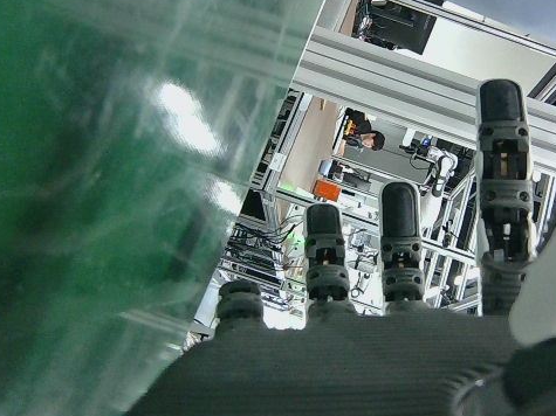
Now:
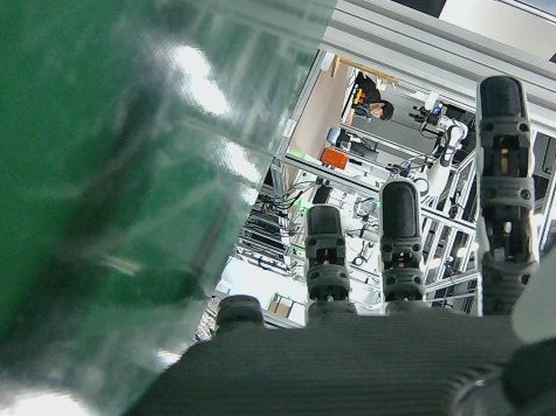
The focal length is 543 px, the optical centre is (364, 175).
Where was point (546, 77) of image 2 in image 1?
hidden
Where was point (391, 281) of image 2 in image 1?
on the gripper
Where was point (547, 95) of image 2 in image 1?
hidden
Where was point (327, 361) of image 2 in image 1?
on the gripper
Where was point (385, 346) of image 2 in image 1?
on the gripper
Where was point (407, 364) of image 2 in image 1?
on the gripper
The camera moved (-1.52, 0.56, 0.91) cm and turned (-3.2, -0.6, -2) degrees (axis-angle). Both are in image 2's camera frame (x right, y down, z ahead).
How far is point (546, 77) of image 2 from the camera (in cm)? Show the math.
Same point in image 1: hidden, so can't triangulate
Estimated depth ≈ 52.0 cm
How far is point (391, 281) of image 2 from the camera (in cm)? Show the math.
Same point in image 1: it moves with the camera, so can't triangulate
Estimated depth ≈ 22.4 cm
